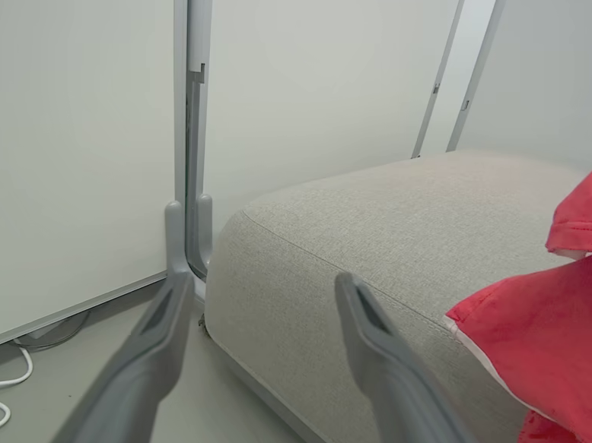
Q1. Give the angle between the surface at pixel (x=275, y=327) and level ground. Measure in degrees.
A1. 86

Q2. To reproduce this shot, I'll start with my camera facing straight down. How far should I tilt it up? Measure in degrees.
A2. 66

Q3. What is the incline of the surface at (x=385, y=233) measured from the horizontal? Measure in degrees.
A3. 9

